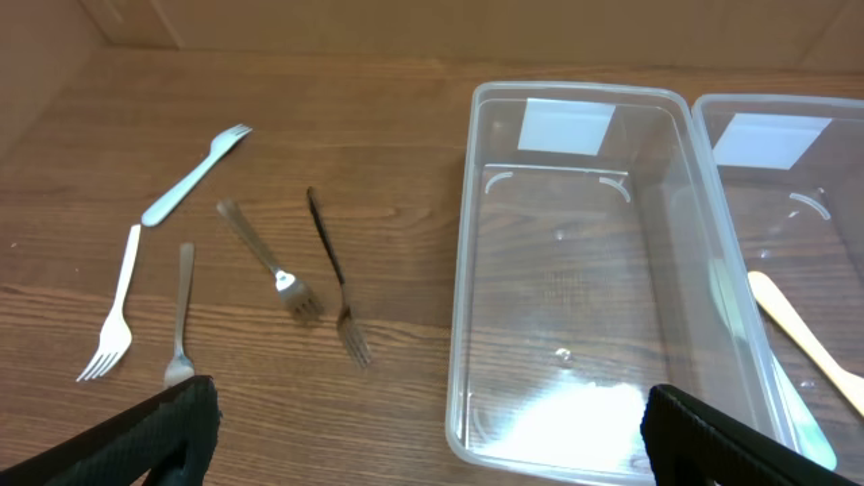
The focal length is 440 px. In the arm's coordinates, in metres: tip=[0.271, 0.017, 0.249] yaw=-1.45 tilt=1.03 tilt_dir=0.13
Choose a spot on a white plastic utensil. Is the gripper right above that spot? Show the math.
White plastic utensil: at (770, 296)
Where the gripper would land: below the image
Error right in the image ~ 0.284 m
Error up in the image ~ 0.143 m
Image right, in the arm's axes = (cos(yaw), sin(yaw)) = (cos(-1.45), sin(-1.45)) = (0.121, -0.993)
Image up, in the arm's axes = (-sin(yaw), cos(yaw)) = (0.993, 0.121)
Move = error right * image right + error up * image up = 0.284 * (0.121, -0.993) + 0.143 * (0.993, 0.121) = (0.176, -0.265) m
New position = tip + move = (0.271, 0.017) + (0.176, -0.265) = (0.447, -0.248) m
Length of the move = sqrt(0.176**2 + (-0.265)**2) = 0.318 m
Lined up (within 0.02 m)? 0.318 >= 0.02, so no
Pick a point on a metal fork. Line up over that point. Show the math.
Metal fork: at (299, 299)
Where the gripper would land: below the image
Error right in the image ~ -0.125 m
Error up in the image ~ 0.150 m
Image right, in the arm's axes = (cos(yaw), sin(yaw)) = (cos(-1.45), sin(-1.45)) = (0.121, -0.993)
Image up, in the arm's axes = (-sin(yaw), cos(yaw)) = (0.993, 0.121)
Move = error right * image right + error up * image up = -0.125 * (0.121, -0.993) + 0.150 * (0.993, 0.121) = (0.134, 0.142) m
New position = tip + move = (0.271, 0.017) + (0.134, 0.142) = (0.405, 0.159) m
Length of the move = sqrt(0.134**2 + 0.142**2) = 0.195 m
Already lined up (within 0.02 m)? 0.195 >= 0.02, so no
